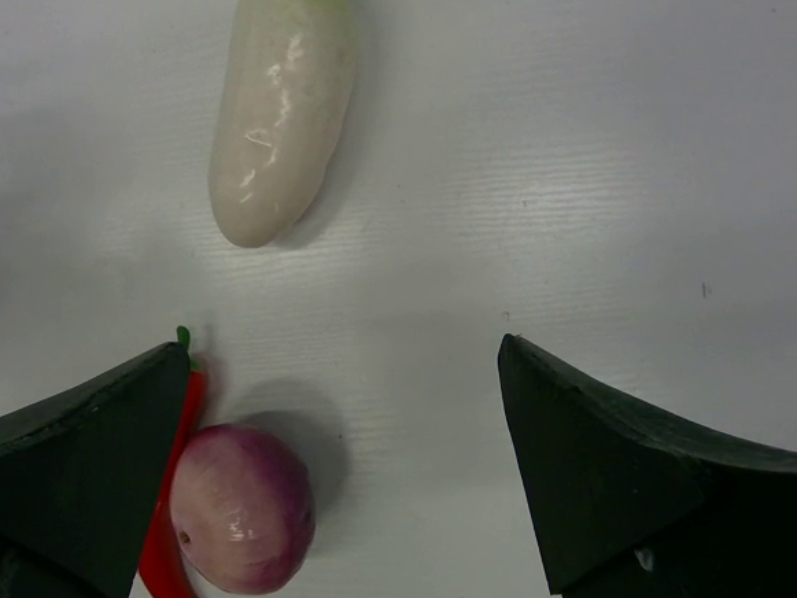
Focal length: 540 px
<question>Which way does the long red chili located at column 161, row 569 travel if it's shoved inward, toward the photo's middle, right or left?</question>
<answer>right</answer>
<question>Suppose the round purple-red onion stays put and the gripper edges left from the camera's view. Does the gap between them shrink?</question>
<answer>yes</answer>
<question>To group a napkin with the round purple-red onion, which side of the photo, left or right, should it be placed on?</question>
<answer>left</answer>
